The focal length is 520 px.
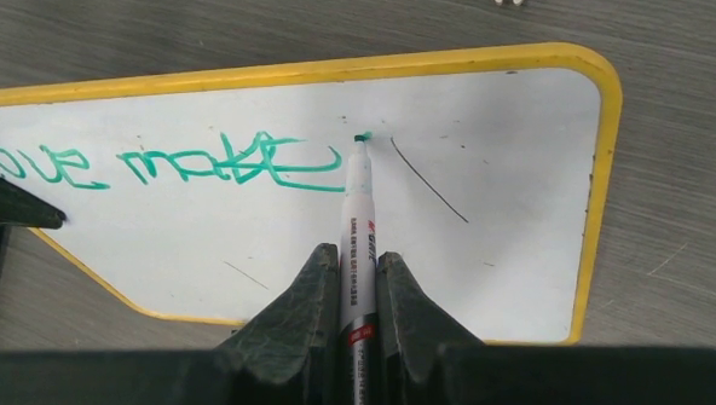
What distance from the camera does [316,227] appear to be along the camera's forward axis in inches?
9.47

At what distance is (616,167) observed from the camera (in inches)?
11.95

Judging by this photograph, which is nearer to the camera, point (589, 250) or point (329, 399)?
point (329, 399)

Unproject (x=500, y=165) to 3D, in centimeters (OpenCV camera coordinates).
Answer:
(5.0, -1.3, 18.2)

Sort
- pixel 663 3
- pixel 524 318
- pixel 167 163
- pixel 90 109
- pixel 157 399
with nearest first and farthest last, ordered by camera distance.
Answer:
pixel 157 399, pixel 90 109, pixel 167 163, pixel 524 318, pixel 663 3

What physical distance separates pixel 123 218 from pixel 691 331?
1.051ft

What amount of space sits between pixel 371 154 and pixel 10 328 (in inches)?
16.94

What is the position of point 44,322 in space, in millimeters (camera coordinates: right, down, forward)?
(-266, 102, 449)

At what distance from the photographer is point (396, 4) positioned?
340mm

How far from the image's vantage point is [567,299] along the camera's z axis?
0.241 metres

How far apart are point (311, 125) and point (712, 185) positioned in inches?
9.50

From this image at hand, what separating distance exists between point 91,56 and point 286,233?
0.915 feet

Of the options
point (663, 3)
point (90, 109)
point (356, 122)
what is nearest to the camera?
point (356, 122)

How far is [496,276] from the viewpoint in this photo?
0.243m

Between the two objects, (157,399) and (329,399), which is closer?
(157,399)

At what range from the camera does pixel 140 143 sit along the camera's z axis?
0.213 metres

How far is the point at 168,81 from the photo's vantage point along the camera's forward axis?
0.180 m

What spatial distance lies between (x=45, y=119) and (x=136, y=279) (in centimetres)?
14.6

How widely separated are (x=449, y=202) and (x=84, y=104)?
14.4cm

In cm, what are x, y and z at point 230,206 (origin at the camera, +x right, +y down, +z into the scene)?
(-5.8, 0.2, 23.9)

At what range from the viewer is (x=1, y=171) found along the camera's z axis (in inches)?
10.07

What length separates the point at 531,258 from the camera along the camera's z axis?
8.84 inches

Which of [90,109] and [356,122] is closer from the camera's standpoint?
[356,122]
